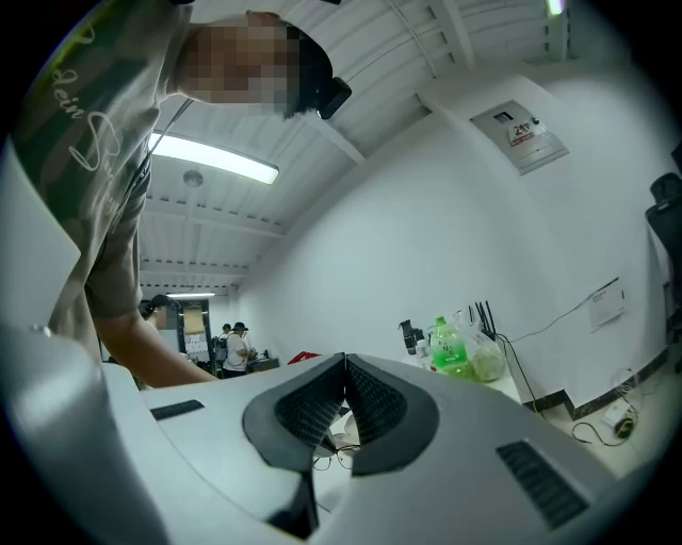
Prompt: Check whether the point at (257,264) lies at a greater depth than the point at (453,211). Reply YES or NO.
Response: YES

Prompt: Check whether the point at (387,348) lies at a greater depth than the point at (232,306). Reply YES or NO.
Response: NO

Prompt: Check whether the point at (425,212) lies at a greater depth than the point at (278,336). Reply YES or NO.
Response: NO

